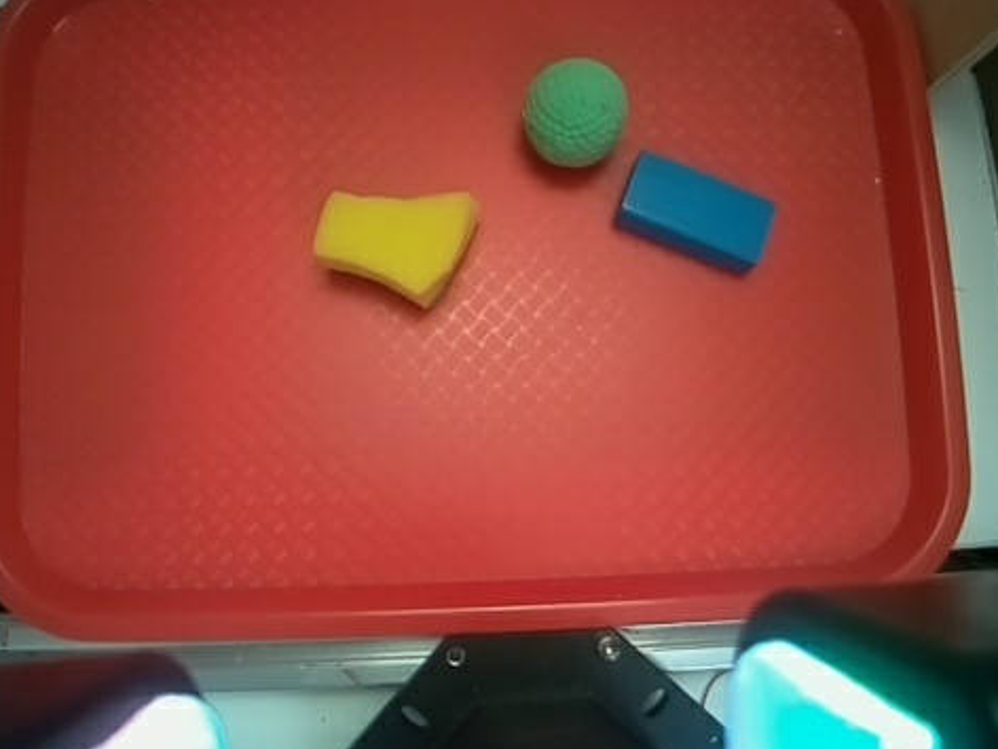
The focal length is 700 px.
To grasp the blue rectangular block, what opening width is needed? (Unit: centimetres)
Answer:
approx. 3.3cm
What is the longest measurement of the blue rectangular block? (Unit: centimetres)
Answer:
approx. 6.2cm
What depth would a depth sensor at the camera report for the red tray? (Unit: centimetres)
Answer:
approx. 29.4cm
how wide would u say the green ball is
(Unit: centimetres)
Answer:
approx. 4.2cm
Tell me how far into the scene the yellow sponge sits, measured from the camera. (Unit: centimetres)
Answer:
approx. 26.9cm
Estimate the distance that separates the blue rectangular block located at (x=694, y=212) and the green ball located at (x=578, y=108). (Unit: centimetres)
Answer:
approx. 6.4cm
